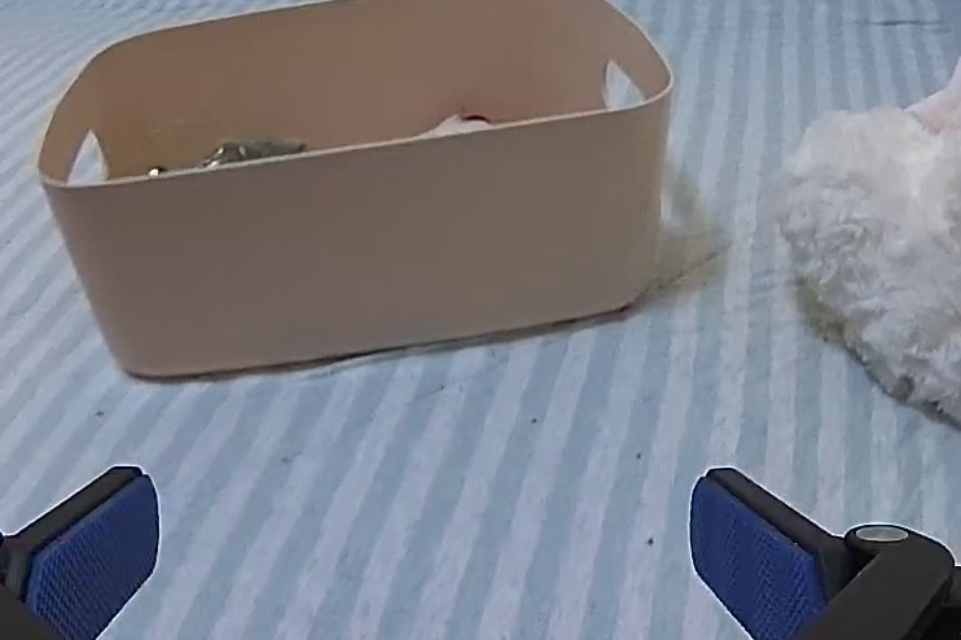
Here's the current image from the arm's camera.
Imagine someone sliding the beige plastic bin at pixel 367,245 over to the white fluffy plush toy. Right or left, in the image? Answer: right
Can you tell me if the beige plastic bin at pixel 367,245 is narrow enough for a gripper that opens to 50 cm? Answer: yep
